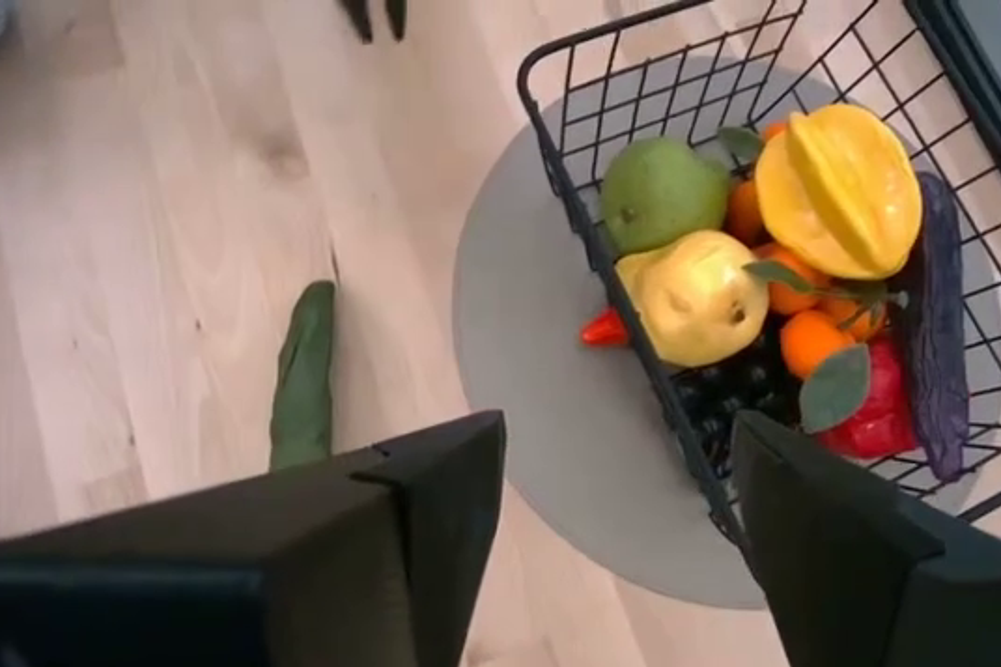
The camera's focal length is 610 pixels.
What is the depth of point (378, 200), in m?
0.403
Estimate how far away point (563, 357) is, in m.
0.390
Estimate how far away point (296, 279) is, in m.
0.387
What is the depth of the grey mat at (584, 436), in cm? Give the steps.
Physical size: about 27.3 cm
Endpoints: (471, 207), (663, 595)
Size in the image = sqrt((663 - 471)^2 + (595 - 207)^2) = 433 px
Distance = focal length * physical size / size in the image = 610 * 27.3 / 433 = 38.5 cm
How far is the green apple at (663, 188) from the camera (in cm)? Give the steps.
Physical size: about 7.6 cm
Endpoints: (600, 208), (725, 170)
Size in the image = sqrt((725 - 600)^2 + (208 - 170)^2) = 131 px
Distance = focal length * physical size / size in the image = 610 * 7.6 / 131 = 35.4 cm
